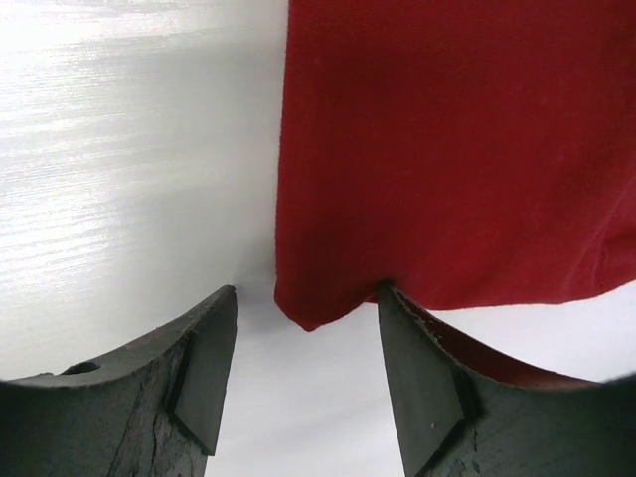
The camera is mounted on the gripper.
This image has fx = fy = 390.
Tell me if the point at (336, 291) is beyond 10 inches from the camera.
no

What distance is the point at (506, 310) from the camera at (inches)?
7.9 inches

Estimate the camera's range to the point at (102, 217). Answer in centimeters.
12.6 centimeters

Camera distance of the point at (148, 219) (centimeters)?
13.1 centimeters

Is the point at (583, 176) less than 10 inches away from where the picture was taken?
yes

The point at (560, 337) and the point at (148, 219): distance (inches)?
8.9 inches

